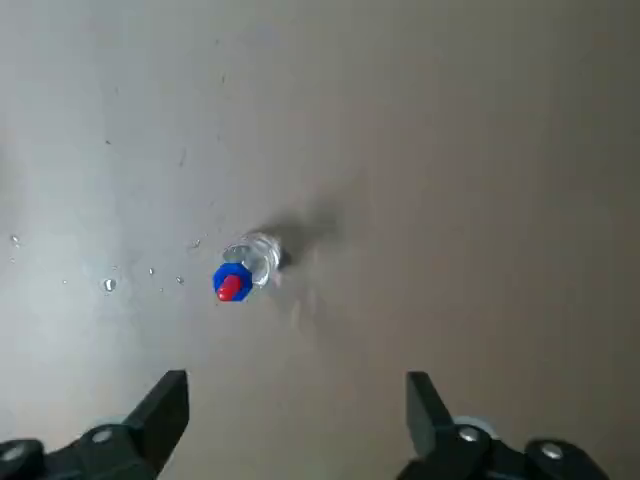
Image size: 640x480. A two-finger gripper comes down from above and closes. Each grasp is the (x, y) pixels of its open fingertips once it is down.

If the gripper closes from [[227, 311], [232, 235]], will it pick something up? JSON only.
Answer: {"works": true}

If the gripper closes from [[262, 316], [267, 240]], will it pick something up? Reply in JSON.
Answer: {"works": false, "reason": "slips"}

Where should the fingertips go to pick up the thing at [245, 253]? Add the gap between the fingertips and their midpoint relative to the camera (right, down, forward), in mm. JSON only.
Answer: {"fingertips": [[216, 253], [265, 289]], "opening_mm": 57, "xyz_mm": [-75, 28, 363]}

